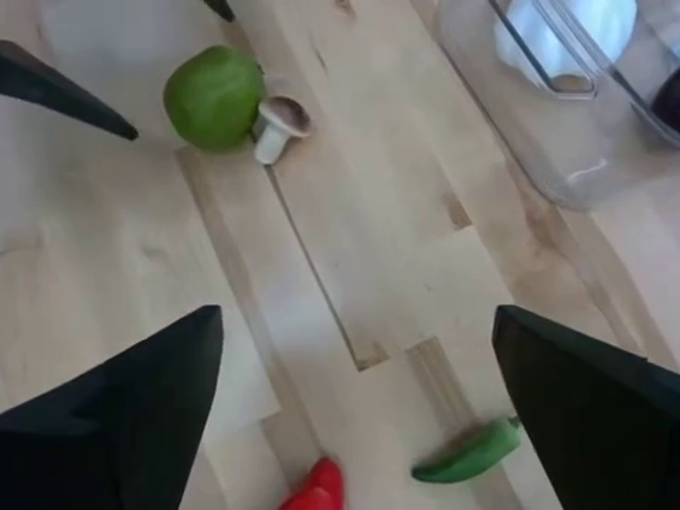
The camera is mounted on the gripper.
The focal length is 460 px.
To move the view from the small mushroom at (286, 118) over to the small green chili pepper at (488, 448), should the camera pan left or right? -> Right.
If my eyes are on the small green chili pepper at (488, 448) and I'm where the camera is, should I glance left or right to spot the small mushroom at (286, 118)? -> Left.
